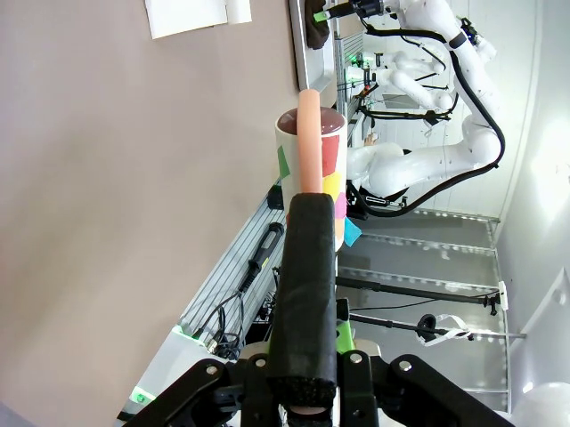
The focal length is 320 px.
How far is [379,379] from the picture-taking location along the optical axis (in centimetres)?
9.5

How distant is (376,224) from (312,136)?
425.0cm

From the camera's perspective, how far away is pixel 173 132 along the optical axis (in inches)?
14.10

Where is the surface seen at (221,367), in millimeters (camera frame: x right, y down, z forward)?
(-21, 48, 95)

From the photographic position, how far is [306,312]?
9.6 centimetres

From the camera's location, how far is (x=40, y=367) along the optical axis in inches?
8.15

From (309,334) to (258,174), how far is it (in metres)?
0.53

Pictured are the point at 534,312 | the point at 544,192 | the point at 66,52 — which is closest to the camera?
the point at 66,52

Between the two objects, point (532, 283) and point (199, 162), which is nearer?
point (199, 162)

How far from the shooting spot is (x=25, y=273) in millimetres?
199

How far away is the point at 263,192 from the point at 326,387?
55.4 centimetres

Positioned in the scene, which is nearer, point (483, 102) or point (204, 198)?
point (204, 198)

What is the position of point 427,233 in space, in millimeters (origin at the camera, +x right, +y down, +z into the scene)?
(1886, 203, 3992)

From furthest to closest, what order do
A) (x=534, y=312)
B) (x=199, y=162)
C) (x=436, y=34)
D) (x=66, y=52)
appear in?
(x=534, y=312) → (x=436, y=34) → (x=199, y=162) → (x=66, y=52)

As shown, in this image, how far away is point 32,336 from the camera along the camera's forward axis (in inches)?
7.98

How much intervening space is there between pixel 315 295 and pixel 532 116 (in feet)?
13.98

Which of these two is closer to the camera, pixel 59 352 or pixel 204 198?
pixel 59 352

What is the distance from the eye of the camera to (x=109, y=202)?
0.28m

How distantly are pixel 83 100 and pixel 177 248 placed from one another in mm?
223

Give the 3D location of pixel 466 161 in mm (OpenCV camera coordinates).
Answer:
(528, -166, 832)

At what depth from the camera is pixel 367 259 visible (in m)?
3.78

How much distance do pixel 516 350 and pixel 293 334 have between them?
3.61m

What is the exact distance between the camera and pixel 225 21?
308 mm
